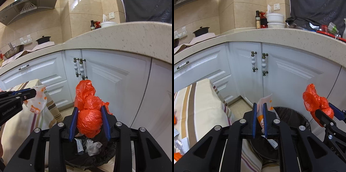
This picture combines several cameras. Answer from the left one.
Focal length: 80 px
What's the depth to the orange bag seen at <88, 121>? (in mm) Around 96 mm.
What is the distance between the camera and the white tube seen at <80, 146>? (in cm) Around 29.4 cm.
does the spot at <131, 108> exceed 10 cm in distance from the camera Yes.
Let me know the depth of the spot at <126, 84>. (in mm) Around 203 mm.
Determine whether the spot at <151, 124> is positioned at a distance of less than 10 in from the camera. Yes.
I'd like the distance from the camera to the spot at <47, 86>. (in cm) Around 77.6 cm.
